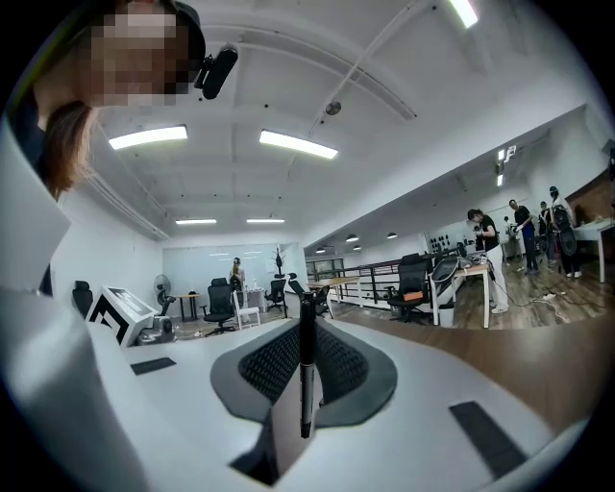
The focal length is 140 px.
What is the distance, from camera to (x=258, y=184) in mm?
3759

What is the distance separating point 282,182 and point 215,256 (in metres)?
3.192

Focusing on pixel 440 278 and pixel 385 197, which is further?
pixel 385 197

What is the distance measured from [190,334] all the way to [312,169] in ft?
15.206

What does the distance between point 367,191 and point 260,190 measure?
301.5 centimetres

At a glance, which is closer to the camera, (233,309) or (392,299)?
(392,299)

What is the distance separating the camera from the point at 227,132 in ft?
6.554

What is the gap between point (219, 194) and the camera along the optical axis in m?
3.842

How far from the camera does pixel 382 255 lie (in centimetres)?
573.5

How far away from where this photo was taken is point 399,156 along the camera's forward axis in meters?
2.099

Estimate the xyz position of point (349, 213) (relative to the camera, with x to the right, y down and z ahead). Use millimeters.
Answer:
(979, -785, 3382)

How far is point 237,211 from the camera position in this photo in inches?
190.13

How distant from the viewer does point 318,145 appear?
1.812m

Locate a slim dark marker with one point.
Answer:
(307, 365)

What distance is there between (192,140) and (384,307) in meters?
4.937

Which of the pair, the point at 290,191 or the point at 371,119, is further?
the point at 290,191

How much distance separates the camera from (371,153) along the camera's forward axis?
8.643 feet

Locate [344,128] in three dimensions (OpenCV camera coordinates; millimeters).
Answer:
(681, -2251, 2276)
